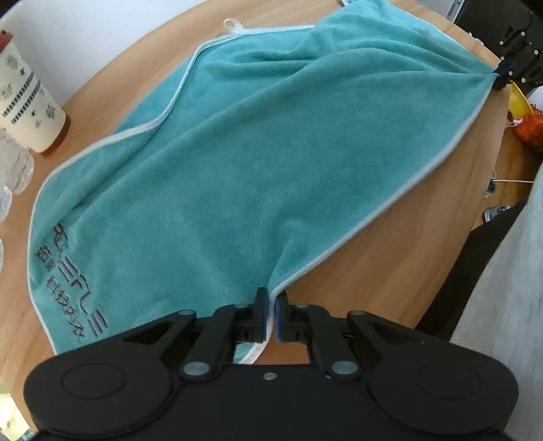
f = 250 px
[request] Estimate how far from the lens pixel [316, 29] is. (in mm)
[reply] 231 mm.
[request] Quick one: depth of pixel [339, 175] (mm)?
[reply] 185 mm.
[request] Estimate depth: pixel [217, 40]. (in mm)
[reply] 245 mm.
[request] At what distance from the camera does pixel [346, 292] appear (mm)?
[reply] 177 mm.
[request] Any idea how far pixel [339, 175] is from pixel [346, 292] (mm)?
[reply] 88 mm.
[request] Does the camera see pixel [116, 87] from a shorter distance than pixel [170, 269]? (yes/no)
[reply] No.
